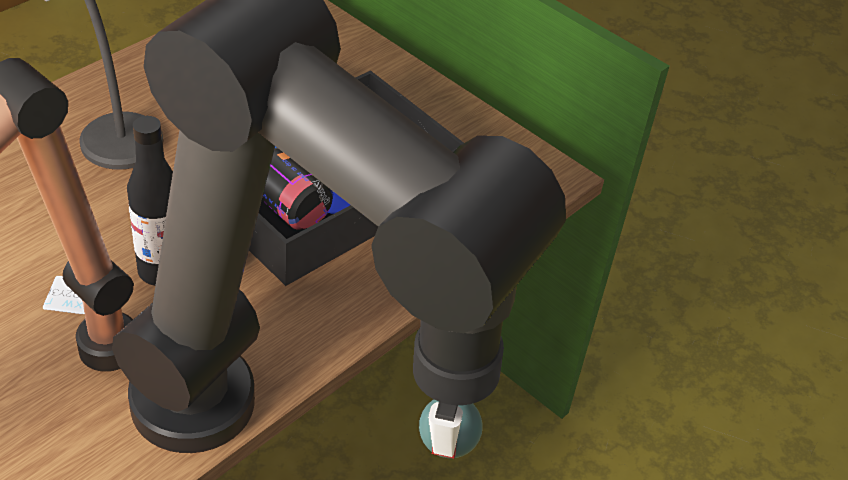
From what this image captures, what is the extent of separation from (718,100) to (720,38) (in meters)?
0.26

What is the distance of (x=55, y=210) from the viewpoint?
1141 millimetres

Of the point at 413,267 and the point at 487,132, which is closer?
the point at 413,267

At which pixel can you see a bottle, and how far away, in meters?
(148, 196), 1.322 meters

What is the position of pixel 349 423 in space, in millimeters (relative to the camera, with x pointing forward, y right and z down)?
(2049, -131, 322)

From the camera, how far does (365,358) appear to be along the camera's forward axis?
1383 mm

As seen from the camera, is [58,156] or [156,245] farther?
[156,245]

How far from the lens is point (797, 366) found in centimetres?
223.0

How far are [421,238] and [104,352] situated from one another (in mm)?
608

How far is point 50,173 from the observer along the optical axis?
3.604ft

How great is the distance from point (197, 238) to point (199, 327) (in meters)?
0.14

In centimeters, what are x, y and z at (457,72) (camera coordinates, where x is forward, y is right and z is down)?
(183.7, 5.3, -26.4)

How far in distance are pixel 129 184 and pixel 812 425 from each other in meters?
1.38

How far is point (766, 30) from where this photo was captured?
119.23 inches

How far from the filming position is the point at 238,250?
1.06 meters

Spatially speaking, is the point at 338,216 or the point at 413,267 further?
the point at 338,216

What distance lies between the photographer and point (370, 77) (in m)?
1.64

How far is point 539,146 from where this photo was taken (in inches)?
65.79
